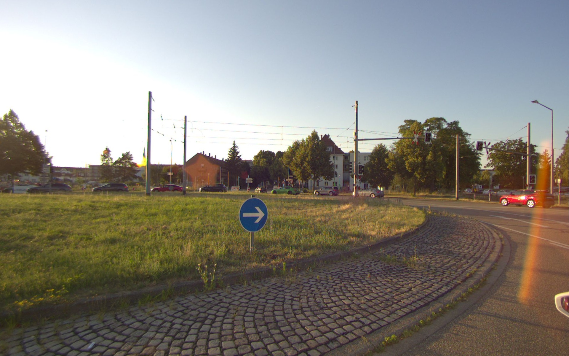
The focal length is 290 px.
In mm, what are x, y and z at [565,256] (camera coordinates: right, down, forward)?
(5927, 1558, 6198)

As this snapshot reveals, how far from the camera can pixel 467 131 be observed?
59072 mm

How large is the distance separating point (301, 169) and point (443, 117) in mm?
27462

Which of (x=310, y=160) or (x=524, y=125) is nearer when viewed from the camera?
(x=524, y=125)

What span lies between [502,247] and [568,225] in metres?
7.56

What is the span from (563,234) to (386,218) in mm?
5373

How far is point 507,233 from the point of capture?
898 centimetres

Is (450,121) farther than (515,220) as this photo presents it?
Yes

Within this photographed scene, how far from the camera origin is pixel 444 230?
881 centimetres

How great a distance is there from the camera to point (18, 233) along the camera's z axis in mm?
6030

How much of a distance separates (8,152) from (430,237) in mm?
70458

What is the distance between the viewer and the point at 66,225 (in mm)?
7306

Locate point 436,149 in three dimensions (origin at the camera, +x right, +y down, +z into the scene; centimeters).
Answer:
(2313, -447, 4493)

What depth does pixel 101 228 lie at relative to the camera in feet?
22.4

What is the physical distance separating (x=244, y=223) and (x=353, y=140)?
22527 mm

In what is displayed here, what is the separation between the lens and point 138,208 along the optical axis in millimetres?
10083

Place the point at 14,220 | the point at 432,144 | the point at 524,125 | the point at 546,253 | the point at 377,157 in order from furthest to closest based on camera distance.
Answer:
the point at 377,157
the point at 432,144
the point at 524,125
the point at 14,220
the point at 546,253

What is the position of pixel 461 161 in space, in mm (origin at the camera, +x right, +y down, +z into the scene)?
(33281, -3375, 55533)

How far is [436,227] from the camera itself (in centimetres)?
920

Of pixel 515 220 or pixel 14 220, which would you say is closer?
pixel 14 220

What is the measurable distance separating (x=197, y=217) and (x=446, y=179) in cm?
6271

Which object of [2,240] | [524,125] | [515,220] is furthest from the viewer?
[524,125]

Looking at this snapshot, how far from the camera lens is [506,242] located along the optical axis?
7.51m
